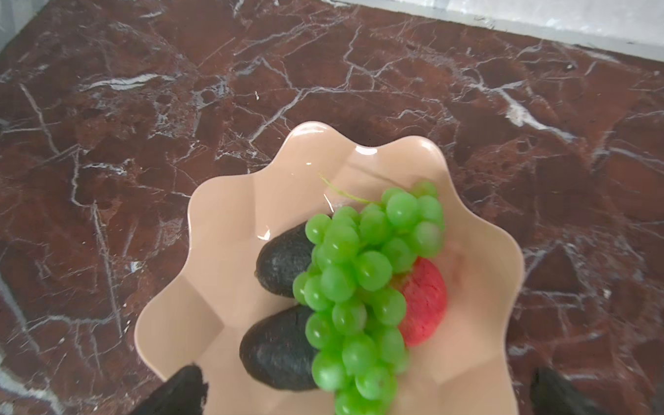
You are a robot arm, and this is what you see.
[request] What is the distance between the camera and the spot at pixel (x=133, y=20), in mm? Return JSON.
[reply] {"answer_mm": 470}
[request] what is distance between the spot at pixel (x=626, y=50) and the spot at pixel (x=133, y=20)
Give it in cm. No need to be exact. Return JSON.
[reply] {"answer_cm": 60}
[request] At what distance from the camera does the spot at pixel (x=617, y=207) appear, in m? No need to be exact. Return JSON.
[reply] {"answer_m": 0.26}
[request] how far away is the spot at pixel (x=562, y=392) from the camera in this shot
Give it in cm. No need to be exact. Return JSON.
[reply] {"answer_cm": 8}
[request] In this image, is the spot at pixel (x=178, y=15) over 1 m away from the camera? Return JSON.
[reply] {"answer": false}
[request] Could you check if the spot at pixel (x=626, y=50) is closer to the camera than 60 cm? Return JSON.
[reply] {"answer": true}
